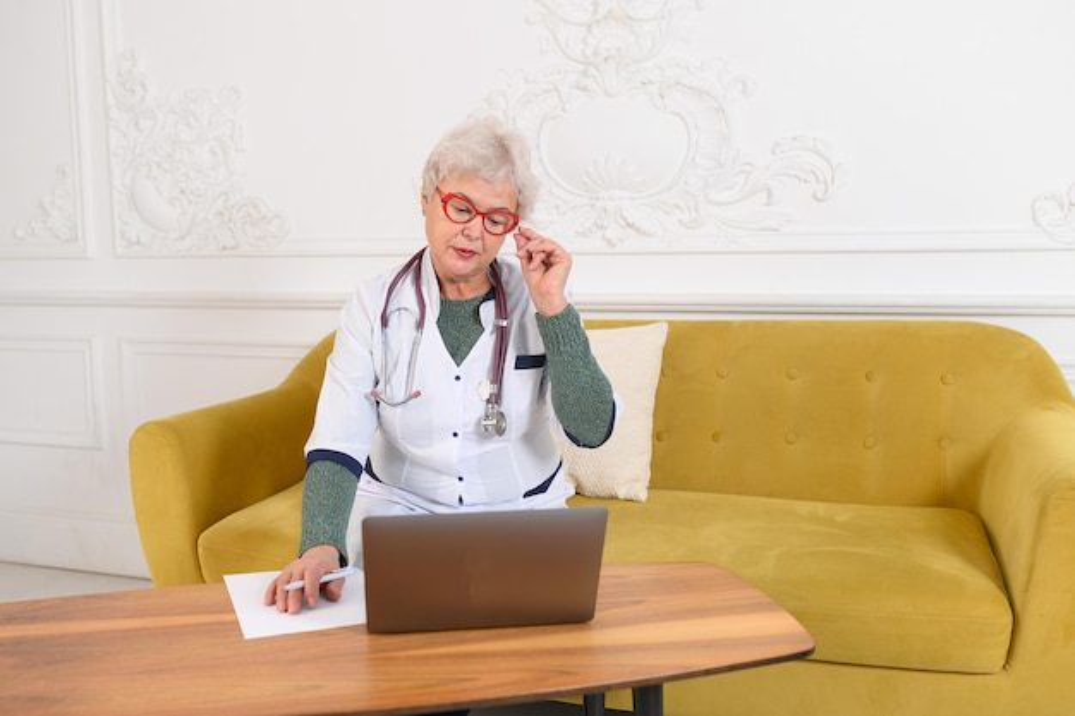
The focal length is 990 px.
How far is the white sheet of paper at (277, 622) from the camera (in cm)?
132.1
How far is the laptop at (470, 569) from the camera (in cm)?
119.7
